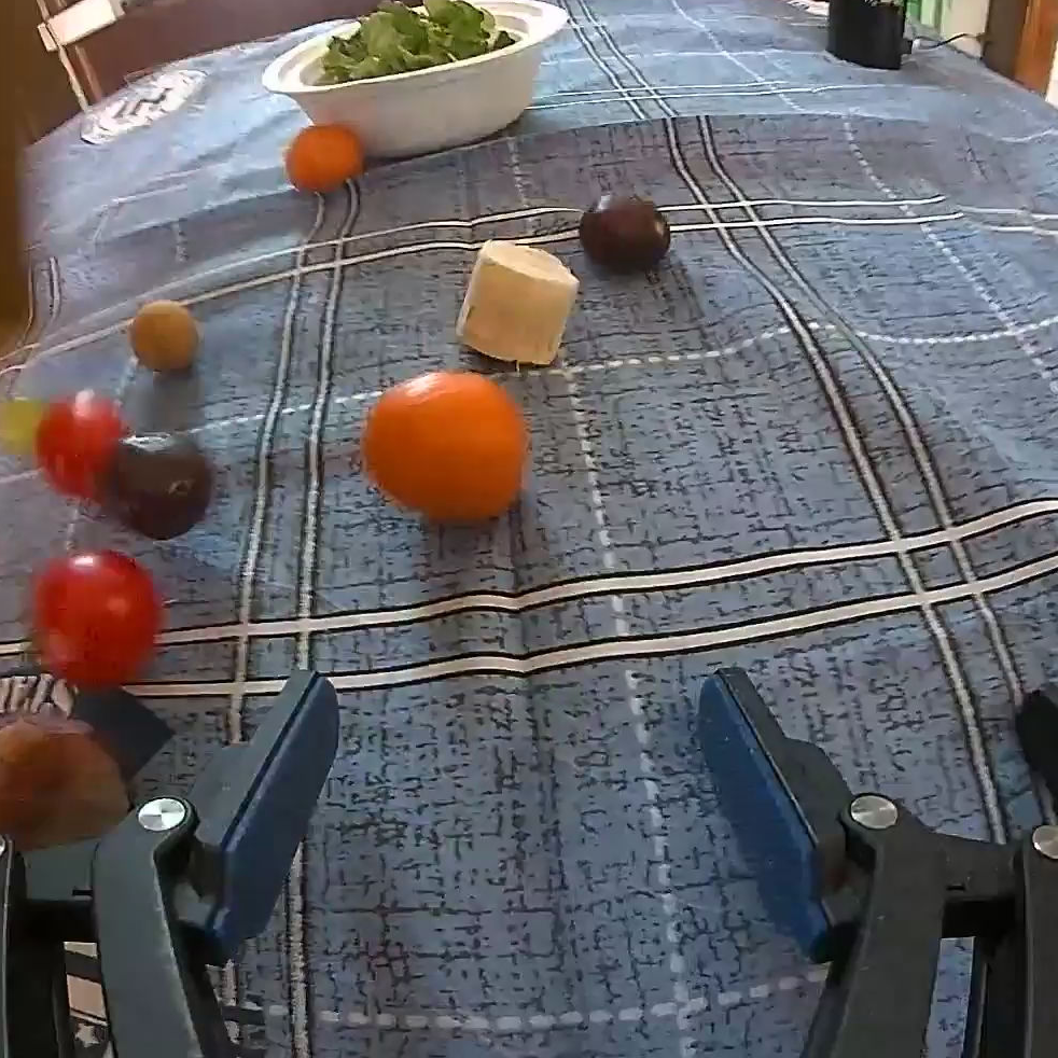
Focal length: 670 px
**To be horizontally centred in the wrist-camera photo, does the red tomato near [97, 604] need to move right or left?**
right

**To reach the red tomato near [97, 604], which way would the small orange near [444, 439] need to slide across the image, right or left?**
left

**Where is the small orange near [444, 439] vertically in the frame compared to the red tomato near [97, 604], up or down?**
up

